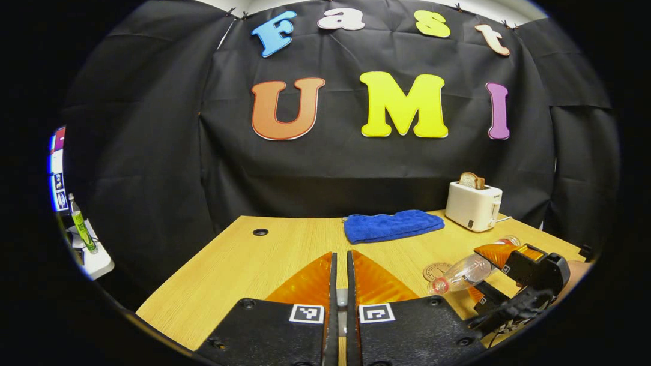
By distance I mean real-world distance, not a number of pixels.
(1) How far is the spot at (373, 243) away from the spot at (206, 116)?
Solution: approximately 34.0 inches
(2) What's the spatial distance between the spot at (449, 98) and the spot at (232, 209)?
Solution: approximately 41.3 inches
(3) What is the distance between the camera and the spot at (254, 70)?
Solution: approximately 26.8 inches
